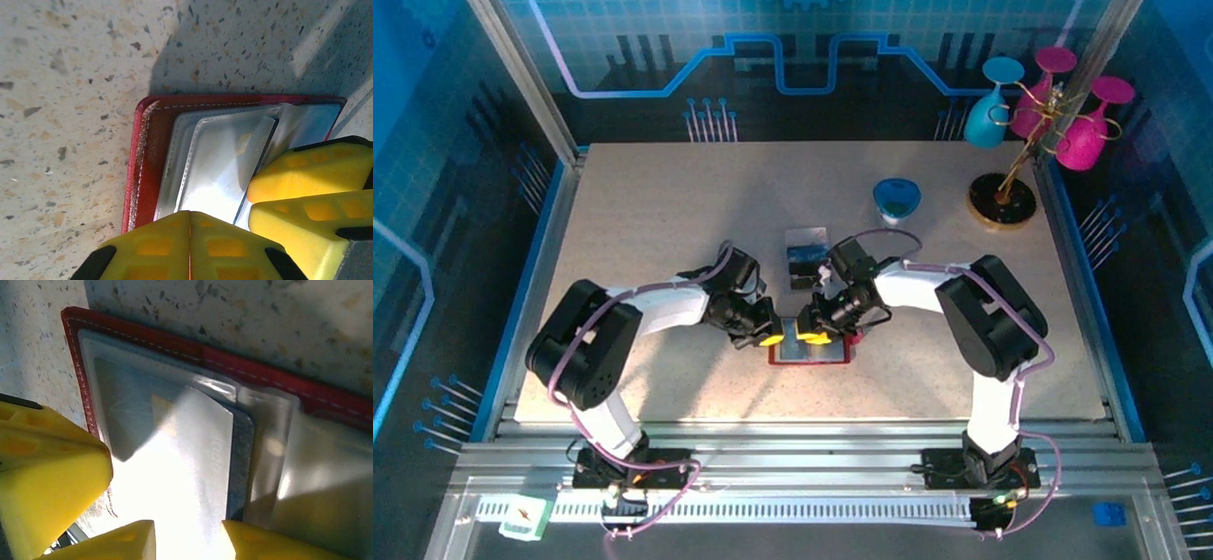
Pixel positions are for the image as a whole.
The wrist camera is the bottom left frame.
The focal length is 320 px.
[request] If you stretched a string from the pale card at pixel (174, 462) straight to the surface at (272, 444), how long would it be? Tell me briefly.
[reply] approx 3.6 cm
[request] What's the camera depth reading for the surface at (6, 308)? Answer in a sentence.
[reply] It's roughly 16.1 cm from the lens.
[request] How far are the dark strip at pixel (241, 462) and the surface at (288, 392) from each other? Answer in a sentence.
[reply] The distance is about 2.2 cm.
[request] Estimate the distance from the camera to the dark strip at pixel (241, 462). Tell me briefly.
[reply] Depth: 7.7 cm.
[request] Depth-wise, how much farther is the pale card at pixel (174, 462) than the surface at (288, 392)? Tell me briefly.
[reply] About 3.4 cm further away.
